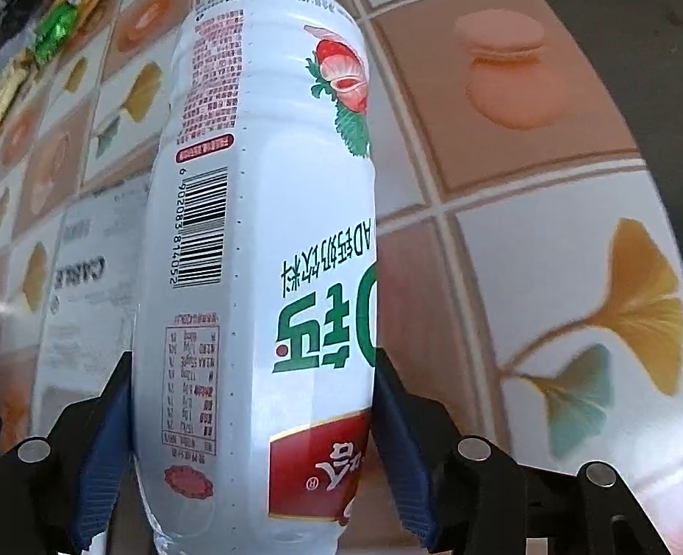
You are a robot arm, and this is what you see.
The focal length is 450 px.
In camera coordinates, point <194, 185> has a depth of 9.5 centimeters.
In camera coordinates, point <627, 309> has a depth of 10.9 centimeters.
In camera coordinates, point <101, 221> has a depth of 16.8 centimeters.
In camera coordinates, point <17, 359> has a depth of 22.5 centimeters.
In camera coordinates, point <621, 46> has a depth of 56.4 centimeters.
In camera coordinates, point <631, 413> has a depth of 10.0 centimeters.
